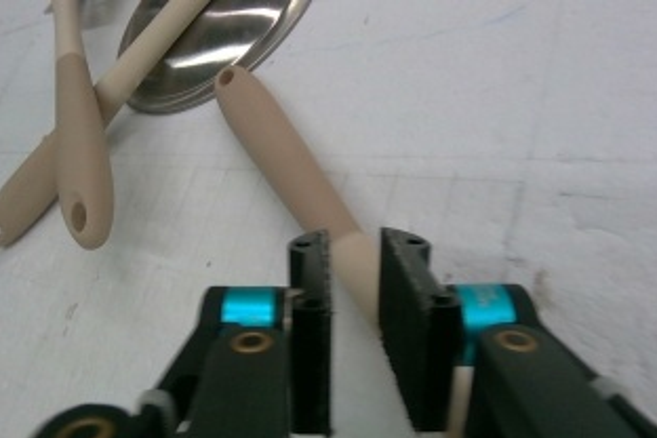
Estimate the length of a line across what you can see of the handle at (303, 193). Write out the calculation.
True size ~ 1.6 cm
Edge pixels: (287, 205), (325, 179)
Size in pixels = sqrt((325 - 287)**2 + (205 - 179)**2) = 46 px
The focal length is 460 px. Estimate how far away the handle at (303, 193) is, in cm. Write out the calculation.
Depth = focal length * true size / size in pixels = 460 * 1.6 / 46 = 16.0 cm
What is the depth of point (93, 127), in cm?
19.8
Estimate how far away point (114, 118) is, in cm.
26.1
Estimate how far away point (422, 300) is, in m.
0.076
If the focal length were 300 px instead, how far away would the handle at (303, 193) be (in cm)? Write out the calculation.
Depth = focal length * true size / size in pixels = 300 * 1.6 / 46 = 10.4 cm
